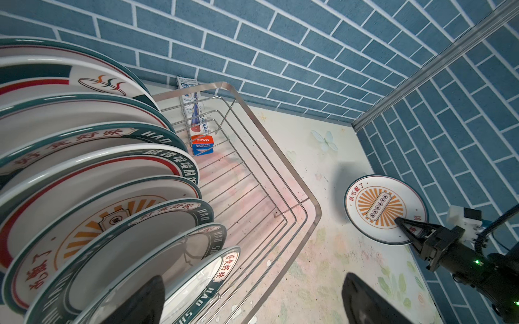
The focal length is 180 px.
- Poking the teal-lettered plate at column 42, row 153 so it moves toward the image's vertical centre line: left or right side?
= left
- The teal-lettered plate at column 42, row 153 would linger in the frame longest under a pan in which direction, left or right?
= left
